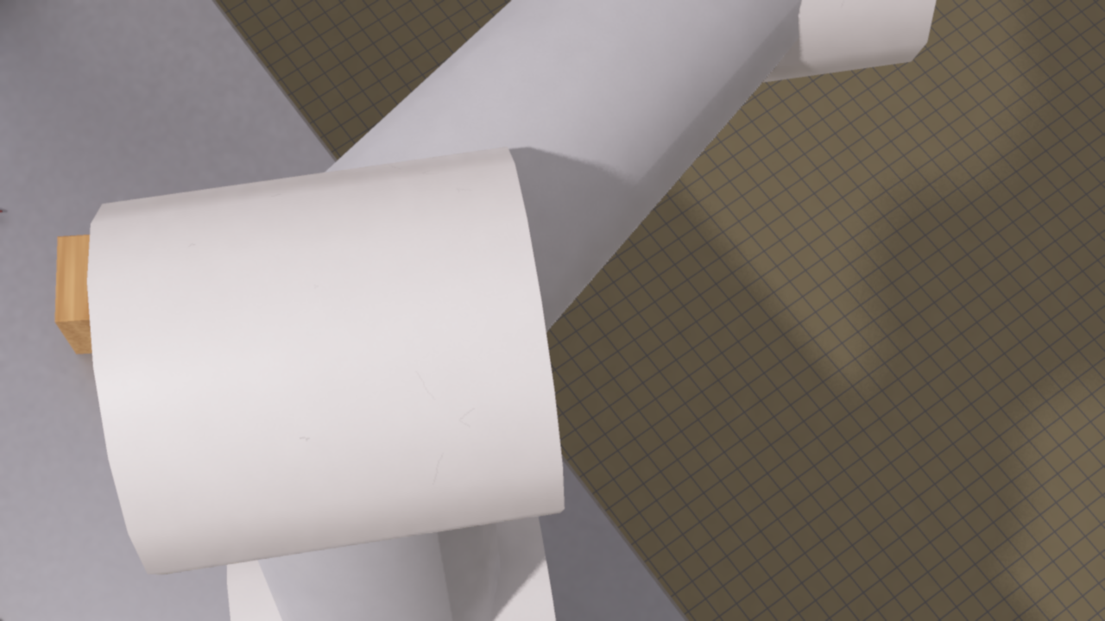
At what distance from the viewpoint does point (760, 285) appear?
1.716 metres

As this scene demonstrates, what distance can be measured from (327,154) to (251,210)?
49.7 centimetres

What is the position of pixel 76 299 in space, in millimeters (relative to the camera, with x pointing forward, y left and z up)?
(888, 236, 5)

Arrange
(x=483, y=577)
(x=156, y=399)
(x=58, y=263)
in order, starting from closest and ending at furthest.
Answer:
(x=156, y=399) < (x=483, y=577) < (x=58, y=263)

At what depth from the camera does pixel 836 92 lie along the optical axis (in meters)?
1.797

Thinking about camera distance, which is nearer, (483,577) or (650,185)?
(650,185)

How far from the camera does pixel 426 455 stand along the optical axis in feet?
1.538

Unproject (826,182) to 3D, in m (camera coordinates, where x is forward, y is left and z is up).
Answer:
(1.759, -0.269, 0.126)

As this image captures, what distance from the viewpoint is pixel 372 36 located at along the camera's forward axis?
1817 mm

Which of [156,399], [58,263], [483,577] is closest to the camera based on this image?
[156,399]

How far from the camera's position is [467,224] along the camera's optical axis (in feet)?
1.545

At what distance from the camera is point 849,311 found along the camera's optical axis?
170.7 cm

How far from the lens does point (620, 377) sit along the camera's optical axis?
5.510ft

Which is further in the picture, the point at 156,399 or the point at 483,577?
the point at 483,577

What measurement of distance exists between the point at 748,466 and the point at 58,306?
883mm

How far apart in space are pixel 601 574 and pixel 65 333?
0.294m

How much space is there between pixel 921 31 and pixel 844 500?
103.6cm

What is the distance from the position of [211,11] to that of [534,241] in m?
0.544

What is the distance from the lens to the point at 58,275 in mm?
893

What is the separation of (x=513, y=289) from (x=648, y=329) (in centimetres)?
123.8

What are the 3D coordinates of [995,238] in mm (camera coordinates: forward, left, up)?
(1737, -430, 70)

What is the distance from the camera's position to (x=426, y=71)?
1802mm
